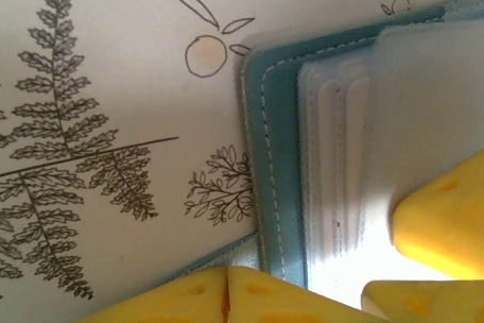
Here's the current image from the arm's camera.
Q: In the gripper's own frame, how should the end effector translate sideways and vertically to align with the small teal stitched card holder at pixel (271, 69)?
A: 0.9 cm to the right / 4.8 cm up
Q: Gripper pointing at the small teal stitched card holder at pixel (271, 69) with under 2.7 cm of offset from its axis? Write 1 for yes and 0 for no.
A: 0
